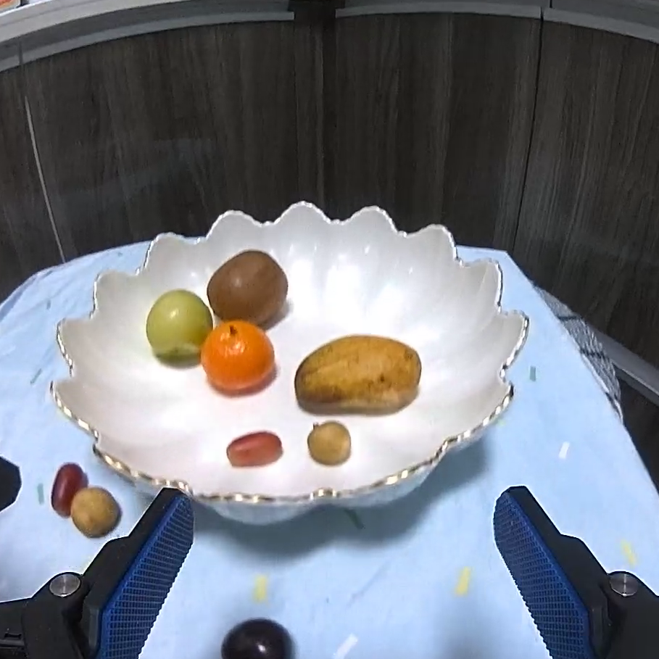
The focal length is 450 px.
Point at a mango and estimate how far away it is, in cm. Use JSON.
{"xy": [359, 374], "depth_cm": 25.1}
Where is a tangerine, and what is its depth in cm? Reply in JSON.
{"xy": [238, 357], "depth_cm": 26.6}
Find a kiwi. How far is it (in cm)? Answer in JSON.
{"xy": [248, 288], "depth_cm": 30.8}
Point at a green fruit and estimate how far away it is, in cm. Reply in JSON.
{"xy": [179, 326], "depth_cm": 28.2}
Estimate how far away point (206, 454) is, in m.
0.24
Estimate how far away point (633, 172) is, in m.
0.31
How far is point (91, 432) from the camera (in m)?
0.19
